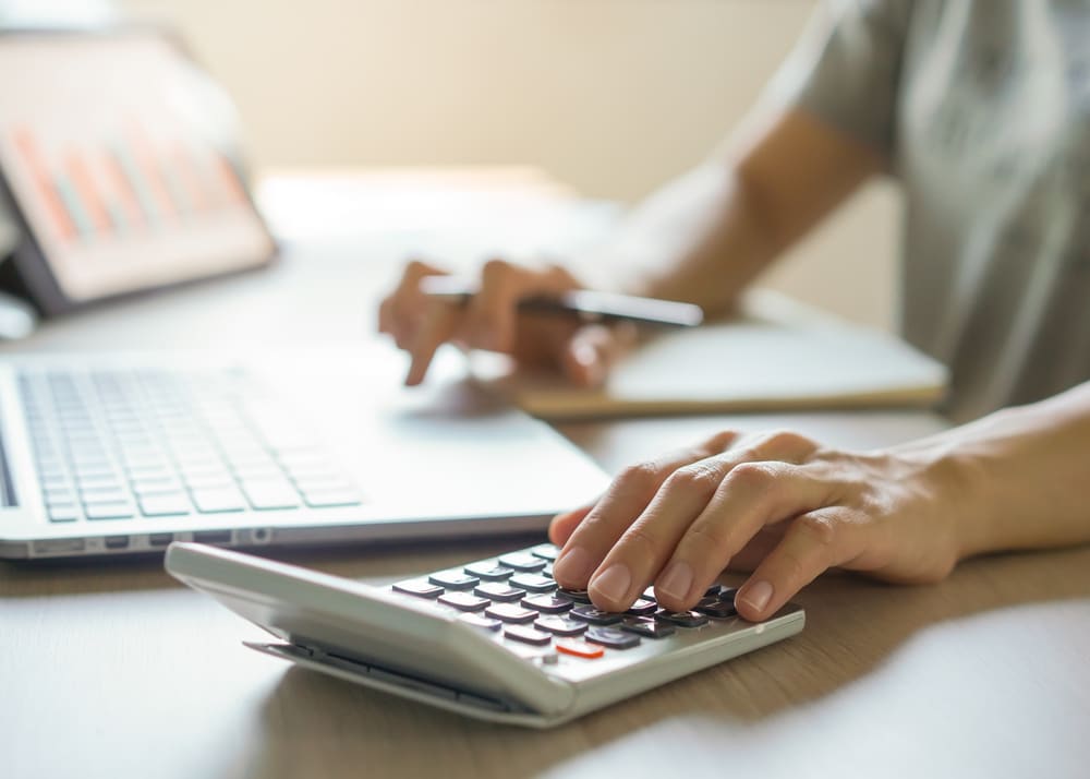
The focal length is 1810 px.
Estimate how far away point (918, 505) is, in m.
0.581
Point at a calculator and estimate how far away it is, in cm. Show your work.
Pixel: (480, 634)
Opposite edges: (170, 573), (798, 630)
Size in pixels = sqrt((798 - 170)**2 + (630 - 573)**2) = 631 px
Actual size ~ 17.4 cm
Depth = focal length * actual size / size in pixels = 1810 * 17.4 / 631 = 49.9 cm
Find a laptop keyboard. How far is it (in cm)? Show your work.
Pixel: (169, 447)
Opposite edges: (28, 428), (355, 487)
Size in pixels = sqrt((355 - 28)**2 + (487 - 428)**2) = 332 px
Actual size ~ 11.6 cm
Depth = focal length * actual size / size in pixels = 1810 * 11.6 / 332 = 63.2 cm
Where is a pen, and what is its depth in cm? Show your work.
Pixel: (581, 304)
Opposite edges: (420, 287), (703, 318)
Size in pixels = sqrt((703 - 420)**2 + (318 - 287)**2) = 285 px
Actual size ~ 12.6 cm
Depth = focal length * actual size / size in pixels = 1810 * 12.6 / 285 = 80.0 cm
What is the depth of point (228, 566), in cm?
49.1
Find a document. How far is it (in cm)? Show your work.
Pixel: (743, 371)
Opposite edges: (488, 384), (936, 361)
Size in pixels = sqrt((936 - 488)**2 + (384 - 361)**2) = 449 px
Actual size ~ 19.4 cm
Depth = focal length * actual size / size in pixels = 1810 * 19.4 / 449 = 78.2 cm
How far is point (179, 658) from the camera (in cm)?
52.3
